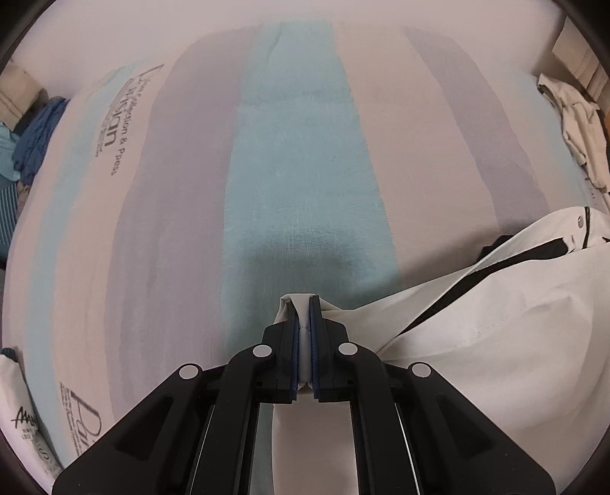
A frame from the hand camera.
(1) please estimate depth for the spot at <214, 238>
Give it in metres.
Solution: Approximately 0.202 m.
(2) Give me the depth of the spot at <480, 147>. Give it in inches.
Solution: Approximately 8.8 in.
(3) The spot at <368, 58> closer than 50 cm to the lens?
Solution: Yes.
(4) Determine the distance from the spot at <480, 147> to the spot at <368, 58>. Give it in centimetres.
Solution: Approximately 21.5 cm.
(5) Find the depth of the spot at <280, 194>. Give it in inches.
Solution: Approximately 8.3 in.
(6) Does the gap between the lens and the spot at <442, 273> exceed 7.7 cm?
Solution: Yes.
